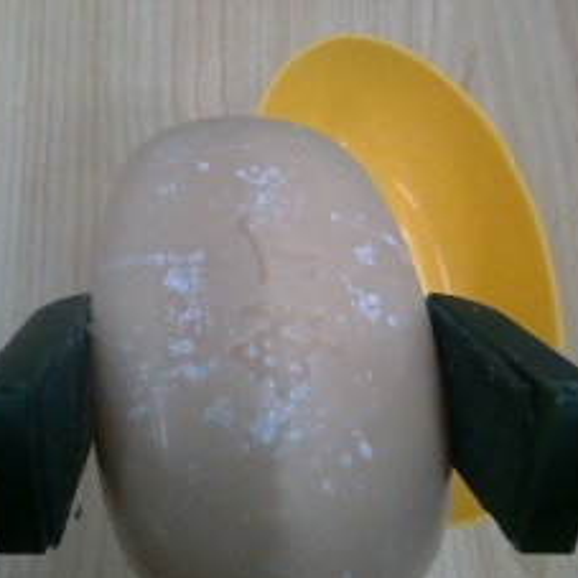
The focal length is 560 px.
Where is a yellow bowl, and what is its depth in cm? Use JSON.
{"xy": [360, 90], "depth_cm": 15.6}
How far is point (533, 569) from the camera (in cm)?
17.0
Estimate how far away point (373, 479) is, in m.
0.073
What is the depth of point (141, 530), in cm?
7.6
